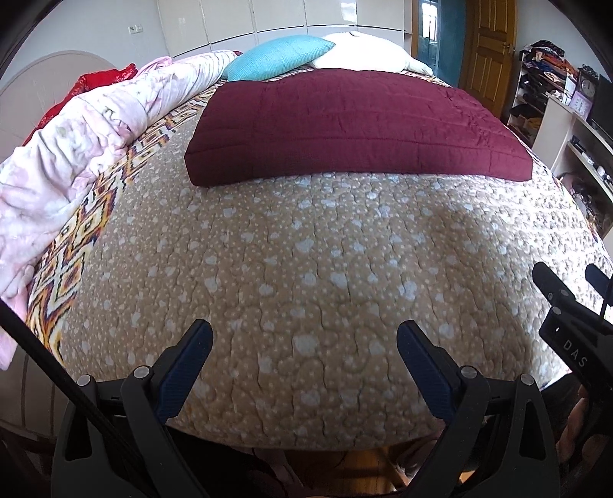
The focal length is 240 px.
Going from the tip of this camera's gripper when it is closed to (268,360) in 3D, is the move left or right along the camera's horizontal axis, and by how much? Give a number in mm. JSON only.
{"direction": "left", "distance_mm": 27}

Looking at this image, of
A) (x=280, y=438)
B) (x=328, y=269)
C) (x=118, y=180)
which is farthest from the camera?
(x=118, y=180)

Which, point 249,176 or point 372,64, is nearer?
point 249,176

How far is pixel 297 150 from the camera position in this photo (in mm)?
250

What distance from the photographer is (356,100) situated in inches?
10.04

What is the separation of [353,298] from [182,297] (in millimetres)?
156

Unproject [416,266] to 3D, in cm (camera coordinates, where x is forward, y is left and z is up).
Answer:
(19.6, -10.0, -0.9)

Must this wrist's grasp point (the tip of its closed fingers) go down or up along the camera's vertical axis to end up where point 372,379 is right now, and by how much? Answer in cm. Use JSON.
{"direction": "down", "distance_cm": 5.3}

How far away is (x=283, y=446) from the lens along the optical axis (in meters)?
0.142

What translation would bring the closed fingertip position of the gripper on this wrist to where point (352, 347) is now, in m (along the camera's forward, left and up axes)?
(0.031, -0.035, -0.032)

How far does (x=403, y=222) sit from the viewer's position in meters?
0.228

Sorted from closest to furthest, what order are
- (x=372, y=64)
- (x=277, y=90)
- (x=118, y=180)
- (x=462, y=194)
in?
(x=462, y=194) → (x=277, y=90) → (x=118, y=180) → (x=372, y=64)

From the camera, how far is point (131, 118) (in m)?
0.469

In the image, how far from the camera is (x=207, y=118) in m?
0.281

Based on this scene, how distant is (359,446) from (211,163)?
330mm

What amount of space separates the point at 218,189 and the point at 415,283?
26.4 cm

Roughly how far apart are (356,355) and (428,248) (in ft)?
0.410

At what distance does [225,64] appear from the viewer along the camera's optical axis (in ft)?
2.705

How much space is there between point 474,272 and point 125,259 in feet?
1.308

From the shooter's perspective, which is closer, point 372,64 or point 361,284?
point 361,284

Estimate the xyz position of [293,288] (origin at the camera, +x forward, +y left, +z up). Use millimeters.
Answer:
(198, 10, -27)

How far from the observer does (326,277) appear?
0.201m

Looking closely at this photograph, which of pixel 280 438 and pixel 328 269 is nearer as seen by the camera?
pixel 280 438

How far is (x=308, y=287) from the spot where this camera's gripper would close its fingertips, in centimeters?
6.7

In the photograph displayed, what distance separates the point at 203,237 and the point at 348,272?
0.163 m

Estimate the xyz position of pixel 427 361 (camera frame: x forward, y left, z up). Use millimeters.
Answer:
(79, -49, -42)

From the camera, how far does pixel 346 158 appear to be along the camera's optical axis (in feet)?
0.830
